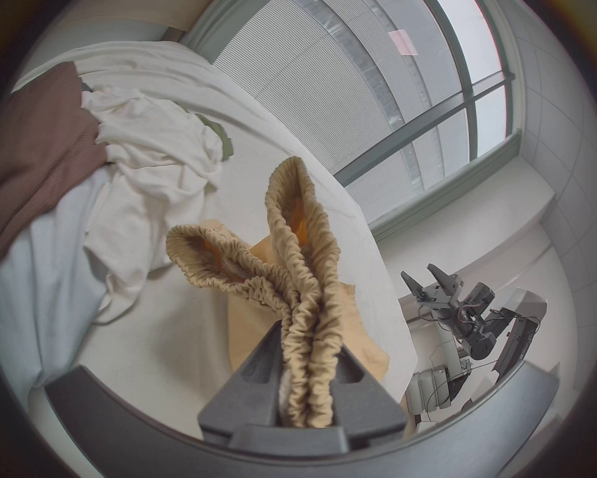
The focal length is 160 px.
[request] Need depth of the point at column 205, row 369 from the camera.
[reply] 11.2 cm
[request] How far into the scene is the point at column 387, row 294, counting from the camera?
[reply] 75.8 cm
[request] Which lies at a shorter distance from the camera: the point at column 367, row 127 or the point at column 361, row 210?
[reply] the point at column 367, row 127
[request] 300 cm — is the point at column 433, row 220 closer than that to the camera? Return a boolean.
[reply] true
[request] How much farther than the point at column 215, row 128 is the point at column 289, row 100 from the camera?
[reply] 64.4 cm
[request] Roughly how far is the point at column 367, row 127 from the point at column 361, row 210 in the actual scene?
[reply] 78.3 cm
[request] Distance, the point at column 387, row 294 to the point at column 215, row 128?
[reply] 95.5 cm
